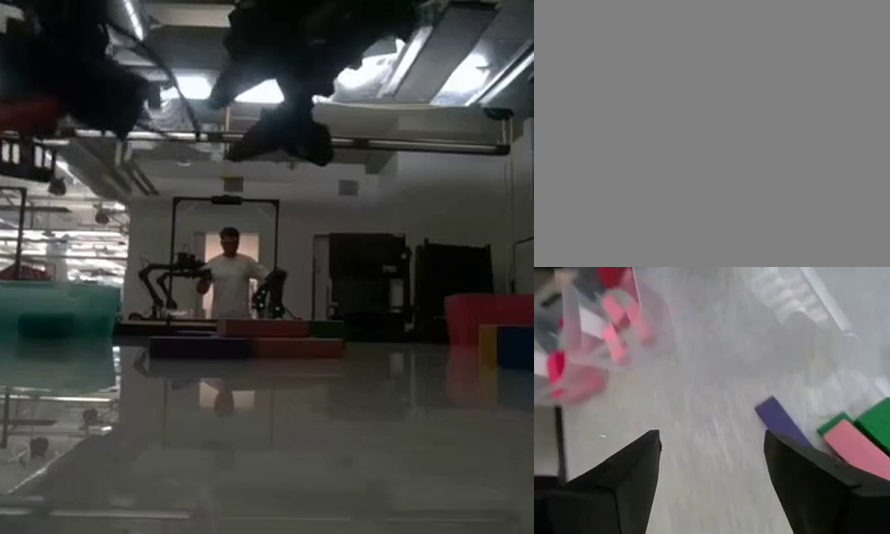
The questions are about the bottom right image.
Prompt: Straight-line distance, gripper fingertips to the green block located at (889, 426)? In mm, please. Roughly is fine.
Response: 168 mm

Prompt: From the fingertips, how far forward (along the gripper axis) is the purple block located at (782, 422)? In mm, please. Roughly is fine.
Response: 127 mm

Prompt: distance from fingertips to the pink block located at (867, 455)? In mm, please. Roughly is fine.
Response: 159 mm

Prompt: My fingers vs the purple block located at (782, 422): how far apart, left to right? In mm, please. Roughly is fine.
Response: right 84 mm

